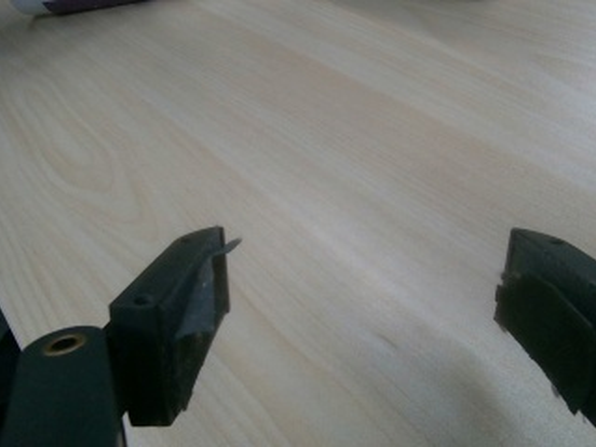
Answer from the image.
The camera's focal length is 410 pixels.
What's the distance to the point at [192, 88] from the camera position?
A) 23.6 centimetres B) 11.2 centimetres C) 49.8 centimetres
A
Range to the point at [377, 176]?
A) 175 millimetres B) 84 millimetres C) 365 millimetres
A
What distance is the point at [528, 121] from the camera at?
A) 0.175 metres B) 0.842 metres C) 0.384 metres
A
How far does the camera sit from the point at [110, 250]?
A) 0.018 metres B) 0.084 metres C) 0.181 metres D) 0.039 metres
C
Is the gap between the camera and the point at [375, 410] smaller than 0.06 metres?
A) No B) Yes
A
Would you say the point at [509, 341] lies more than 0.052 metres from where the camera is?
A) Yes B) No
A
